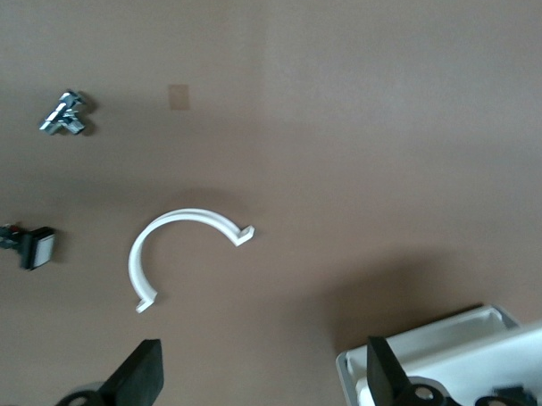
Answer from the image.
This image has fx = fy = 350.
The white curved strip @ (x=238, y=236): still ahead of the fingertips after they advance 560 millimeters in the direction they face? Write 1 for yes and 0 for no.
0
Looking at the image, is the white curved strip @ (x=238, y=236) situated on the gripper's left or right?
left
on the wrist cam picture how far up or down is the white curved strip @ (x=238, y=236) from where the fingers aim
up 5 millimeters
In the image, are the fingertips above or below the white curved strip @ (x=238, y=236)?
below
